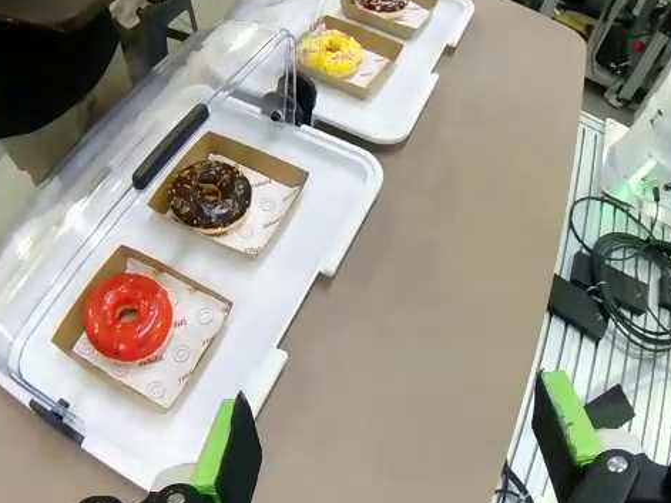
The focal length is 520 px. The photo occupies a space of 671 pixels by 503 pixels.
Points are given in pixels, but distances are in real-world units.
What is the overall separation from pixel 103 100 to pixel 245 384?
0.660 metres

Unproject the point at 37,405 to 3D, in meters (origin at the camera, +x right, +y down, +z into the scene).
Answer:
(-0.272, 0.141, 0.403)

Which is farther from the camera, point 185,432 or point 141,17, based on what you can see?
point 141,17

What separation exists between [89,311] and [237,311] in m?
0.153

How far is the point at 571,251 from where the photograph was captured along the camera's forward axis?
0.812m

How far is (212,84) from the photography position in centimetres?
44.8

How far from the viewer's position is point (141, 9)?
1547mm

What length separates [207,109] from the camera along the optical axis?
0.402m

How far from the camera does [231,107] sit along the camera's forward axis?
65.6 centimetres

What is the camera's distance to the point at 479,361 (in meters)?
0.539

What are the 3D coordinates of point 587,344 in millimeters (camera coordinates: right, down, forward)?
(390, 145, 726)

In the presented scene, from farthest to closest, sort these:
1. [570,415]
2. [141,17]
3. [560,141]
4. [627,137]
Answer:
[141,17], [627,137], [560,141], [570,415]

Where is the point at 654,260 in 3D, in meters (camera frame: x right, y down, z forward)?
(0.583, 0.018, 0.820)

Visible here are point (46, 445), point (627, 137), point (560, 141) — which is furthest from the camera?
point (627, 137)

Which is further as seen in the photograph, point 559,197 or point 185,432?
point 559,197

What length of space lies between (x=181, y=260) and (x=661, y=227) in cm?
86.0

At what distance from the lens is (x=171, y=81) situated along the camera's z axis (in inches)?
18.77

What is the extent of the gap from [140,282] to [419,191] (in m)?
0.356

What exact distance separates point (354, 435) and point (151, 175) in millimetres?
304

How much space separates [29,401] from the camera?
1.406ft

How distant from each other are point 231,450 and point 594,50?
96.76 inches

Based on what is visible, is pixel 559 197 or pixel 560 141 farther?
pixel 560 141

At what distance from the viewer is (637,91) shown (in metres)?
2.076
